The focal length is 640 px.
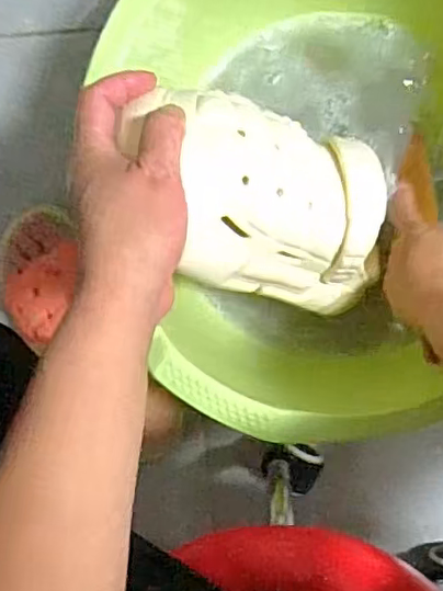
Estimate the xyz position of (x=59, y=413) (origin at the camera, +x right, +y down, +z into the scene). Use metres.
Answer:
(-0.072, 0.055, 0.294)

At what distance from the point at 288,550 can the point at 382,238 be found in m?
0.277

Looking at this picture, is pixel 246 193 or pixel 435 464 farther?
pixel 435 464

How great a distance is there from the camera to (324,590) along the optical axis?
1.403 feet

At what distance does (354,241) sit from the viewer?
1.466 ft

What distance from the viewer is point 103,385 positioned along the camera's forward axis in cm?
30.7

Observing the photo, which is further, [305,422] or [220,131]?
[305,422]

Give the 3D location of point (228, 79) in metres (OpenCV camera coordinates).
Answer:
(0.010, -0.181, 0.586)

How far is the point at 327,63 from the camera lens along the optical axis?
0.580m

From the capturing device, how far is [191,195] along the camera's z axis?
1.251 feet

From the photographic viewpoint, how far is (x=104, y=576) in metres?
0.273

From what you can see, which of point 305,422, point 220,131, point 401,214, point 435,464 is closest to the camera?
point 220,131

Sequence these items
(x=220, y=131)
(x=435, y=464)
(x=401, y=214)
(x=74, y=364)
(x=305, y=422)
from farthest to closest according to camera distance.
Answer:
(x=435, y=464) → (x=401, y=214) → (x=305, y=422) → (x=220, y=131) → (x=74, y=364)

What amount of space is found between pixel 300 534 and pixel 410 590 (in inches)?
3.54

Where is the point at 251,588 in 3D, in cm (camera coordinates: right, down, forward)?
(2.1, 21.3, 43.6)

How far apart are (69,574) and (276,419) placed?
8.81 inches

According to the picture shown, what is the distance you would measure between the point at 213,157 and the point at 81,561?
22.9cm

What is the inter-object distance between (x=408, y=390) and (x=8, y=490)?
1.291ft

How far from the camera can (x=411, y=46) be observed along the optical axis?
56.8cm

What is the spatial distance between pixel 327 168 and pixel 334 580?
288 mm

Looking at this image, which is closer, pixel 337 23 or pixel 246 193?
pixel 246 193

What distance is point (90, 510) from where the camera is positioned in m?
0.282

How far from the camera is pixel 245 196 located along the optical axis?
1.282ft
